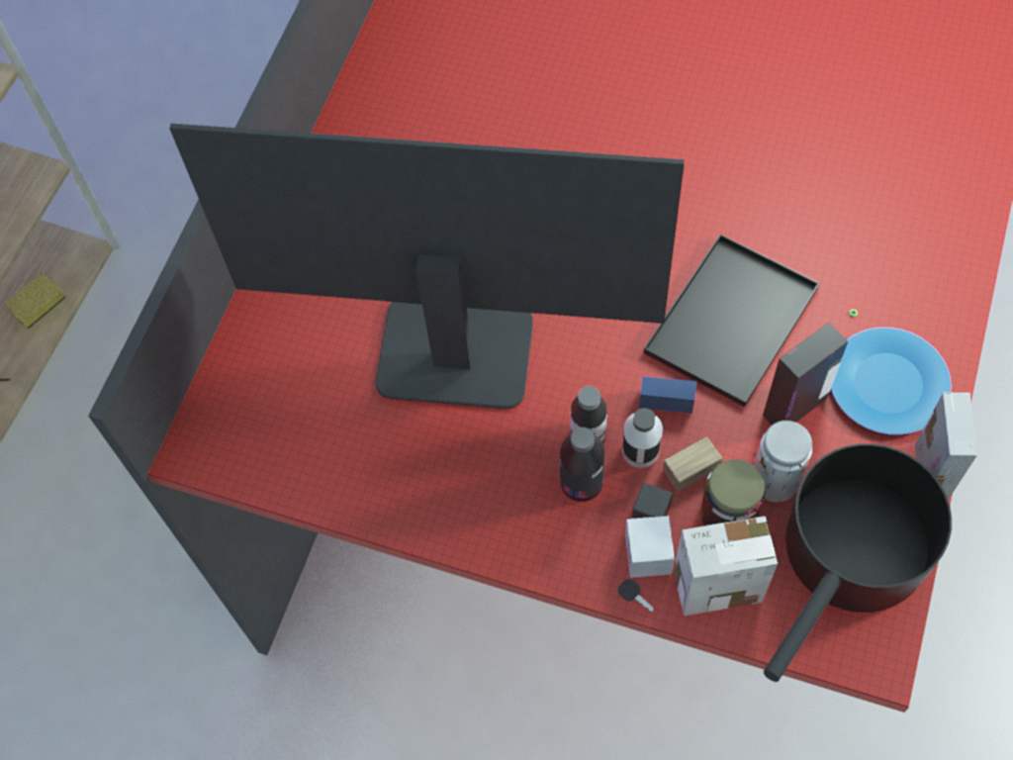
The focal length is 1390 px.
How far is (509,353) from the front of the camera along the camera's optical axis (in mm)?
2049

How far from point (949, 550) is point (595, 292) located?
135.3 centimetres

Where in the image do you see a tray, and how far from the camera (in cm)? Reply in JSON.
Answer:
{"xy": [731, 320], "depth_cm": 206.7}

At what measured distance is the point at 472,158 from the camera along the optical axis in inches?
63.49

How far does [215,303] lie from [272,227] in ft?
1.014

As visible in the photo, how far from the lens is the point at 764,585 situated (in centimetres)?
180.5

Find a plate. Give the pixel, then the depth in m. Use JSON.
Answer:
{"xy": [890, 380], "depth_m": 2.011}

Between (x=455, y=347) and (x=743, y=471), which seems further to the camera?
(x=455, y=347)

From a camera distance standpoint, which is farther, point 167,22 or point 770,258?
point 167,22

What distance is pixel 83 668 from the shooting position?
2.809 m

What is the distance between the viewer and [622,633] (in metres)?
2.797

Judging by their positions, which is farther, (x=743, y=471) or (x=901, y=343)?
(x=901, y=343)

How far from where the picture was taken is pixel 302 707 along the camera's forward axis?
2756 mm

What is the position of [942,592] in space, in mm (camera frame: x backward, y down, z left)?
(-2810, 428, -879)

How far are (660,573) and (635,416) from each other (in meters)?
0.216

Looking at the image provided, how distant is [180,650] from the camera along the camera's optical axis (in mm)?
2817

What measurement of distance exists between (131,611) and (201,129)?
151.1cm

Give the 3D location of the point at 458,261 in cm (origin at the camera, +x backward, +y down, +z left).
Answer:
(-180.7, -15.3, 6.2)

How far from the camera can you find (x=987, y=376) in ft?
9.916
